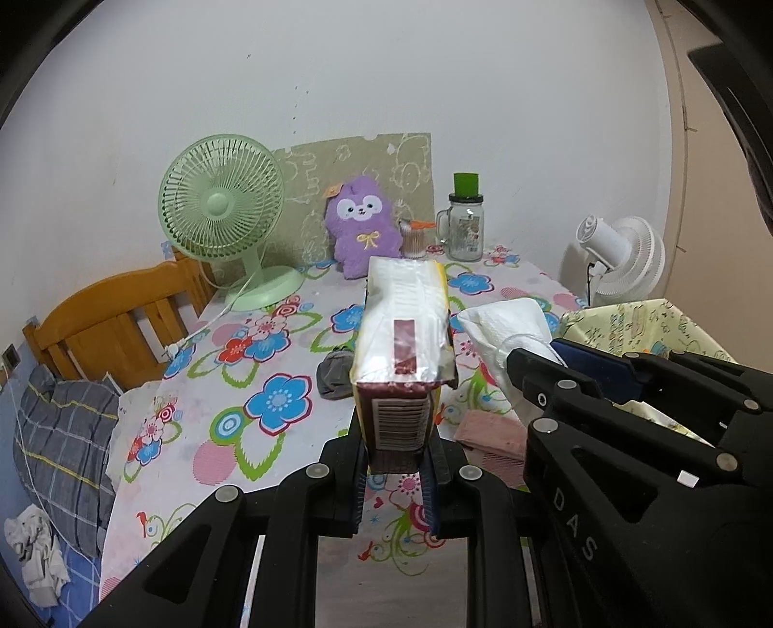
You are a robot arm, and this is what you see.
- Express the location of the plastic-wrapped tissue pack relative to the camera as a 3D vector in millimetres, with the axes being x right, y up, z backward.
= (3, 0, -68)
